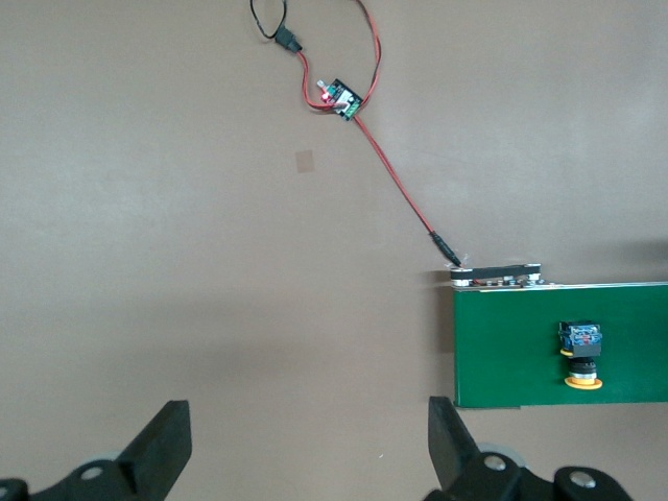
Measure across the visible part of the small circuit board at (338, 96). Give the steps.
Real span ≈ 6.6 cm
Edges: (320, 81), (356, 111)
Apparent span = sqrt((356 - 320)^2 + (111 - 81)^2) = 47 px
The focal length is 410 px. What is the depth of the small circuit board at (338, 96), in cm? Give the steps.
Depth = focal length * real span / apparent span = 410 * 6.6 / 47 = 57.6 cm
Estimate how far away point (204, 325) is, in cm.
58.2
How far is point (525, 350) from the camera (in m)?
0.50
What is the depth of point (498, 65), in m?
0.54
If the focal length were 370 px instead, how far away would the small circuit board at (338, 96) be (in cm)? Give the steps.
Depth = focal length * real span / apparent span = 370 * 6.6 / 47 = 52.0 cm
